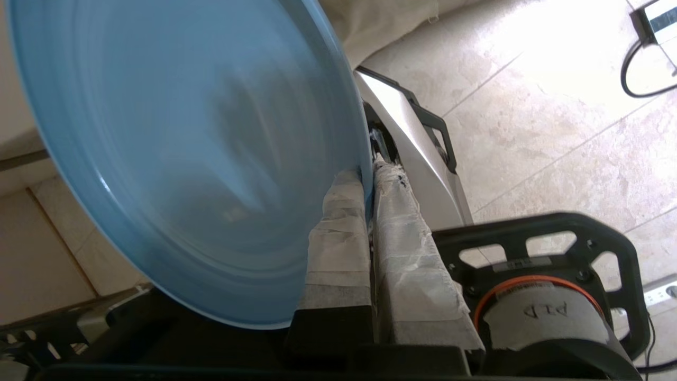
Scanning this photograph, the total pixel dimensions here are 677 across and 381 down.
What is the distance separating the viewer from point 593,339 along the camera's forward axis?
22.3 centimetres

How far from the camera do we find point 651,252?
986mm

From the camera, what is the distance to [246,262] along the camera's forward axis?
19.9 cm

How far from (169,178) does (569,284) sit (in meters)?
0.304

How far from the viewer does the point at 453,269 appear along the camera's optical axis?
317 millimetres

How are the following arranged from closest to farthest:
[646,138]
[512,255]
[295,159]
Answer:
[295,159], [512,255], [646,138]

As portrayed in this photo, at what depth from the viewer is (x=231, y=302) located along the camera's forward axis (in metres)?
0.195

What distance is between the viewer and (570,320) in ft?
0.773

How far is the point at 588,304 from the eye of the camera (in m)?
0.255

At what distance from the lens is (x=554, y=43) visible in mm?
854

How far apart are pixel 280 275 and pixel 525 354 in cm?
17.7

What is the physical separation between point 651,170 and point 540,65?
418 millimetres

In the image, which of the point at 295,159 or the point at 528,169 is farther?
the point at 528,169

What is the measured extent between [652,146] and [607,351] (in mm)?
956

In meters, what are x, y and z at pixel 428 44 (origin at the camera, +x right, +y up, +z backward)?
(0.242, 0.404, -0.928)

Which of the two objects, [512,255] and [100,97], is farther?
[512,255]

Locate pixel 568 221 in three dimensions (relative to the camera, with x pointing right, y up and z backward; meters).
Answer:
(0.189, -0.026, -0.278)

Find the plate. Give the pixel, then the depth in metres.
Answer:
(180, 159), 0.196 metres
